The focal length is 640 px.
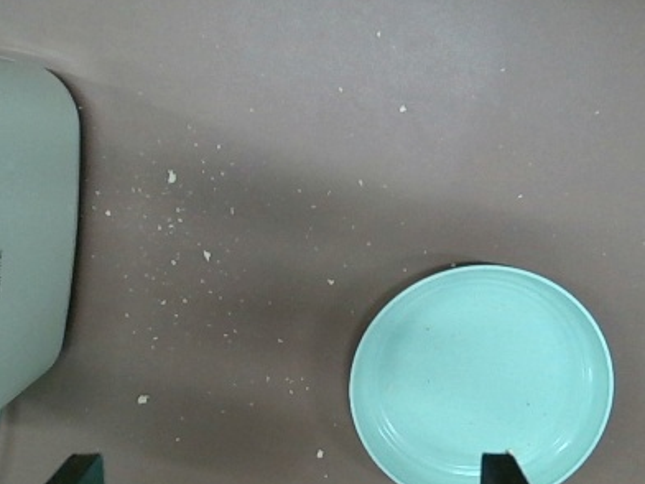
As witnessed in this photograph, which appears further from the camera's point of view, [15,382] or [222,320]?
[222,320]

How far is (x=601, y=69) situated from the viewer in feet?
1.487

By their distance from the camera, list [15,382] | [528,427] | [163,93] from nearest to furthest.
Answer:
[15,382]
[163,93]
[528,427]

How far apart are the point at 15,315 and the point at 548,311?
37.6cm

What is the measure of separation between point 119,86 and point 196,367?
22.8 cm

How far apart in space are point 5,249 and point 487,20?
14.02 inches

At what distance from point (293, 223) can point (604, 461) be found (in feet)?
1.047

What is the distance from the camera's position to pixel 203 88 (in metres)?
0.473

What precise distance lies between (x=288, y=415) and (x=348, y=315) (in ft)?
0.324

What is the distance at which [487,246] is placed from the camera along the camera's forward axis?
48.5 centimetres

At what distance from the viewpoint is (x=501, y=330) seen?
0.493 meters

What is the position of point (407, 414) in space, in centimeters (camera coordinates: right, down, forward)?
(6.8, 13.7, 51.2)

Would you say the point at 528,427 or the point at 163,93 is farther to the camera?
the point at 528,427

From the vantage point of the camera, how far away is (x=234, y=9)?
460 mm

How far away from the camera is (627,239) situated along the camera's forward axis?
0.478 m

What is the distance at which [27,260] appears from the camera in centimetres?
41.5

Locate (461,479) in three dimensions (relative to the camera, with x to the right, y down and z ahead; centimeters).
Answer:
(11.3, 19.2, 51.7)

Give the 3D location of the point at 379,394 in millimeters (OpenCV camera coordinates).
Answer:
(45, 120, 506)

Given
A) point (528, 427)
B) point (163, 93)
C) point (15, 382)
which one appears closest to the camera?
point (15, 382)

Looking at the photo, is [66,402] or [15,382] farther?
[66,402]

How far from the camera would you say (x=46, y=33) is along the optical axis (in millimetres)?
471

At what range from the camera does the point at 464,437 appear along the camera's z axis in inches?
20.24

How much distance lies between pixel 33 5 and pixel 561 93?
1.292 ft
